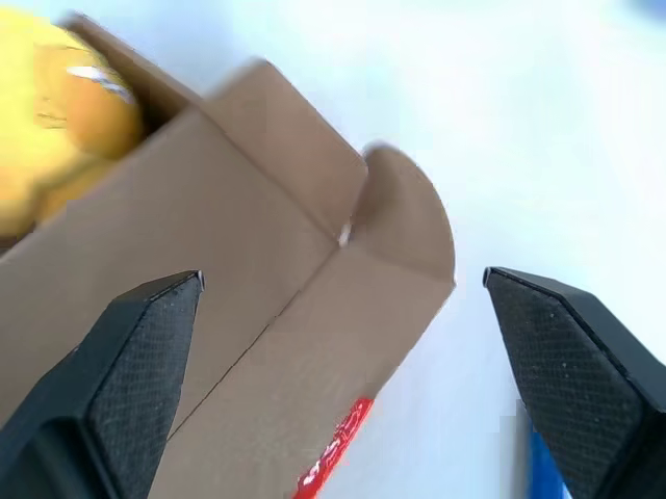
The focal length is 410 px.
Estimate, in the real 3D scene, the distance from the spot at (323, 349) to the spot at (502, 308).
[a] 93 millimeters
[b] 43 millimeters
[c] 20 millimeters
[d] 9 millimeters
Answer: [a] 93 millimeters
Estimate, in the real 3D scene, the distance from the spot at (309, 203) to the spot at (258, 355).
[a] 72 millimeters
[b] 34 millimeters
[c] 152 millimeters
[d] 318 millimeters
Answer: [a] 72 millimeters
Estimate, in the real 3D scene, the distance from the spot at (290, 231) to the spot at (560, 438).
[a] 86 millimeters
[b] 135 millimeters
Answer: [b] 135 millimeters
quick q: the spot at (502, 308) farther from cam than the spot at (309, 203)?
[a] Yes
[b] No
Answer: [b] No
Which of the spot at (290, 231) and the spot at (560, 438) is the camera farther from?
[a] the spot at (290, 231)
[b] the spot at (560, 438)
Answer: [a] the spot at (290, 231)
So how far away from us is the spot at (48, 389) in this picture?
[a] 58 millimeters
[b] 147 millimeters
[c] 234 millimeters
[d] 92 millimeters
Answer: [a] 58 millimeters
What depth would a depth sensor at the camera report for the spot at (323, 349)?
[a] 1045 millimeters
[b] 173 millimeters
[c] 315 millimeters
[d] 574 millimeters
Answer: [b] 173 millimeters
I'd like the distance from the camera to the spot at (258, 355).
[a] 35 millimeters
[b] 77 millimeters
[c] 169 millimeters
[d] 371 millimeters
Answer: [c] 169 millimeters
